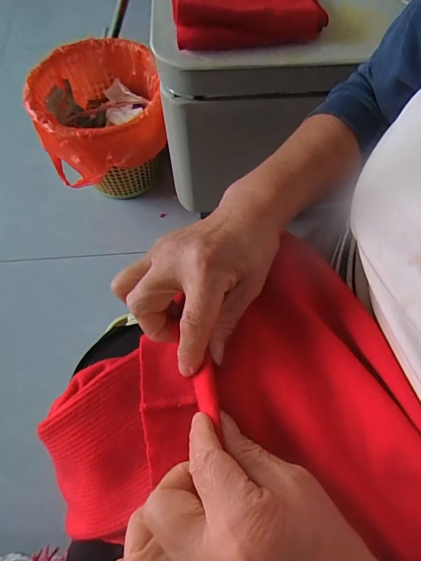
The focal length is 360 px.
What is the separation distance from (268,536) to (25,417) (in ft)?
2.36

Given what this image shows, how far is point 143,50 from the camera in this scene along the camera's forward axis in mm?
815

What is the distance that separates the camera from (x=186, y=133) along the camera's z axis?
60.7cm

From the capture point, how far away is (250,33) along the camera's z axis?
1.607ft

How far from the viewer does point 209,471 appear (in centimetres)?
18.0

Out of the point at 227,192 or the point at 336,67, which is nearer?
the point at 227,192

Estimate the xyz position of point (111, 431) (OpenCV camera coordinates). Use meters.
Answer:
(-0.067, 0.103, 0.243)

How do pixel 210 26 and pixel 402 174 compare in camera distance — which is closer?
pixel 402 174

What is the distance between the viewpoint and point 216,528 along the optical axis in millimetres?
163

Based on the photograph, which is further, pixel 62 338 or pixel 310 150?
pixel 62 338

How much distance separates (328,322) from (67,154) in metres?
0.68

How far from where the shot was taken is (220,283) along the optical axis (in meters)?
0.23

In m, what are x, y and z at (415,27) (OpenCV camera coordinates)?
(0.140, -0.173, 0.245)

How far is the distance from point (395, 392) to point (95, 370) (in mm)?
205

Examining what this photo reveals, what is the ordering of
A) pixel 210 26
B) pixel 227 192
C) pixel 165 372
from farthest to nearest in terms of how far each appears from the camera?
pixel 210 26 → pixel 227 192 → pixel 165 372

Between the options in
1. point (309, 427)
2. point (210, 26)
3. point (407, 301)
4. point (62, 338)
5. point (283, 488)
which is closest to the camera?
point (283, 488)

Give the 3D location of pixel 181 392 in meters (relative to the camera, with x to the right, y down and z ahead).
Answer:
(-0.020, 0.079, 0.251)

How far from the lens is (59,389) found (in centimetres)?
74.9

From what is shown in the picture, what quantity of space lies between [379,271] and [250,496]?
0.14 metres

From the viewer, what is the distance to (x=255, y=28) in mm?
485

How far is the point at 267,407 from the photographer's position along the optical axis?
237 mm

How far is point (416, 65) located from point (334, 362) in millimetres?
220

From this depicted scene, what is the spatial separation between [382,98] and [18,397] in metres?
0.80
